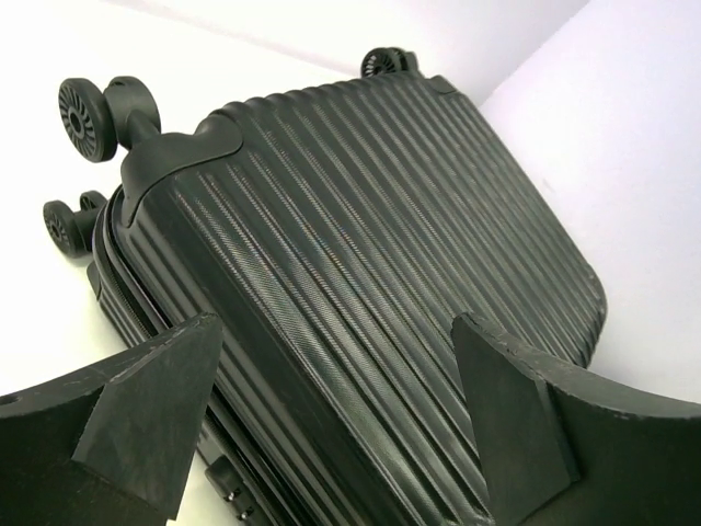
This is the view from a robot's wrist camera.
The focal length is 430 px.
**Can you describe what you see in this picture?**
I see a dark ribbed hard-shell suitcase with wheels lying against a white background, with my two dark gripper fingers in front of it.

**Estimate the distance that separates the ribbed shell at pixel (360, 252) and the spot at pixel (632, 64).**
It comes to 75.8 cm.

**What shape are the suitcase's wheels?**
The wheels are round.

**The spot at pixel (284, 389) or the spot at pixel (632, 64), farther from camera?**
The spot at pixel (632, 64) is further away.

**depth of the spot at pixel (475, 389)**
12.4 cm or so.

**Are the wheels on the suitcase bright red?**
No, they're black.

**What's the depth of the ribbed shell at pixel (360, 252) in this frame?**
It's 28.8 cm away.

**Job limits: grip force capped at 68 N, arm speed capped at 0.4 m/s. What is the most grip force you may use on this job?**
I may use at most 68 N of grip force.

